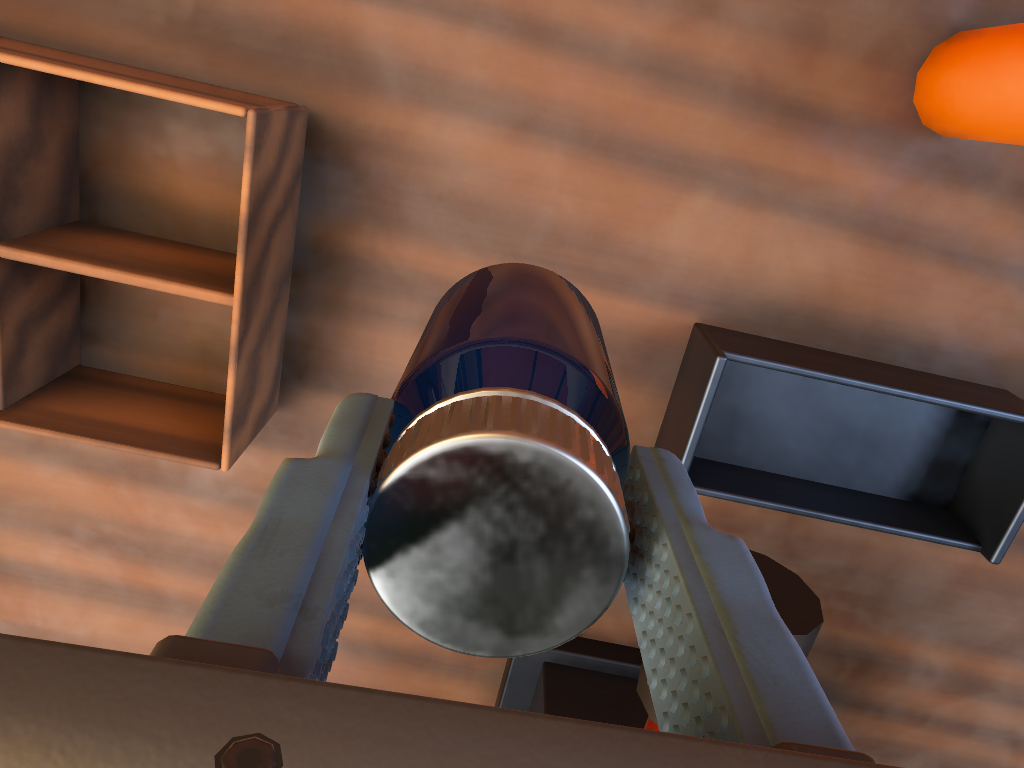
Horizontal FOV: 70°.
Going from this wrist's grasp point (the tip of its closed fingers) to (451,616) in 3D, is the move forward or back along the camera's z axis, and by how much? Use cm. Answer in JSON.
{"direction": "back", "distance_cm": 2.8}

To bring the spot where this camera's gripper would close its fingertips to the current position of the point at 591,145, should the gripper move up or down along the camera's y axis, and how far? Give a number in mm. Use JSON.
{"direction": "up", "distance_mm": 135}

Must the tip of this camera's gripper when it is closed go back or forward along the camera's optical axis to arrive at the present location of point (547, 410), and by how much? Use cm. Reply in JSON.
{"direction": "back", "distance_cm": 2.8}

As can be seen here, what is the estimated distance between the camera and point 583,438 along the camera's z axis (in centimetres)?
12.2

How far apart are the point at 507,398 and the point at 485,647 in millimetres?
43

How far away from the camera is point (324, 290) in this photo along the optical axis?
39.5 centimetres

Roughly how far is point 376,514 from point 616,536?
39mm

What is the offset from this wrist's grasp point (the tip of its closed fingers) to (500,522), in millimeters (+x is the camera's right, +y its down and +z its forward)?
(-1, 6, -35)

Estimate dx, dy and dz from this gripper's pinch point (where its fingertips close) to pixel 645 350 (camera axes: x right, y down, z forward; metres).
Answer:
(0.075, -0.035, 0.250)

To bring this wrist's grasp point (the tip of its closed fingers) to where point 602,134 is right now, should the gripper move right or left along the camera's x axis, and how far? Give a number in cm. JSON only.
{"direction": "right", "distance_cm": 4.6}

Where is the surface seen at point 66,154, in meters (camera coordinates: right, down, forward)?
(-0.219, -0.113, 0.360)

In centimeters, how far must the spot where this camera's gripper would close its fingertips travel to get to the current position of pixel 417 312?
25.7

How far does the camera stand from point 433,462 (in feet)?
0.372

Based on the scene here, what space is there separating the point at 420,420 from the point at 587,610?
0.139 ft

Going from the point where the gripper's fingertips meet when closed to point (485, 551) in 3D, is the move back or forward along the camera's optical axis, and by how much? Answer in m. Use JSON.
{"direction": "back", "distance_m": 0.033}

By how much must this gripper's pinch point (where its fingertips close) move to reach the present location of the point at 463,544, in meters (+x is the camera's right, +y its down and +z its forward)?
(-0.007, 0.010, -0.033)

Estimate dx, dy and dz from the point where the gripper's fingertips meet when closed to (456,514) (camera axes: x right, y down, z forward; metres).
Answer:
(-0.008, 0.004, -0.035)

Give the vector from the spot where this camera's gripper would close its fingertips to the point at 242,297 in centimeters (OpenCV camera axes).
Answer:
(-11.7, -5.4, 16.9)

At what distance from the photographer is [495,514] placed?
0.116 meters

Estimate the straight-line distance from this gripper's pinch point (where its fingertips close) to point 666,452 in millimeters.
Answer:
33
